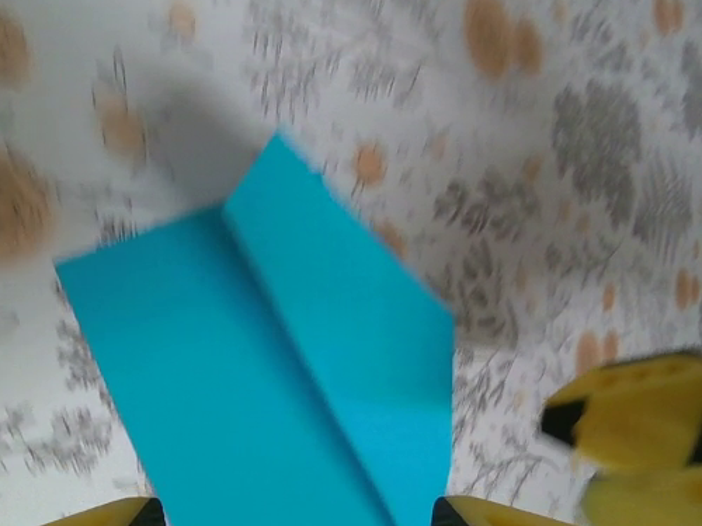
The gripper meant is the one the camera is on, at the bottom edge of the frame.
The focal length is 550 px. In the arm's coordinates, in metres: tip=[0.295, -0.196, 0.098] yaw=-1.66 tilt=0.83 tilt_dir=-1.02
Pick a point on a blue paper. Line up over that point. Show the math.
Blue paper: pixel (273, 355)
Going straight down, the gripper lands at: (108, 446)
Offset right in the picture ~ 0.051 m
Offset up in the picture ~ 0.024 m
Picture right, in the arm's axes = (cos(yaw), sin(yaw)) = (cos(-1.66), sin(-1.66)) = (-0.089, -0.996)
Picture up, in the arm's axes = (-sin(yaw), cos(yaw)) = (0.996, -0.089)
Move = offset right * picture right + offset up * picture up = 0.051 * (-0.089, -0.996) + 0.024 * (0.996, -0.089) = (0.019, -0.053) m
Target = tip + move = (0.295, -0.196) + (0.019, -0.053) = (0.314, -0.249) m
Distance to move = sqrt(0.019**2 + (-0.053)**2) = 0.056 m
Lined up before the move (within 0.02 m)? 0.056 >= 0.02, so no
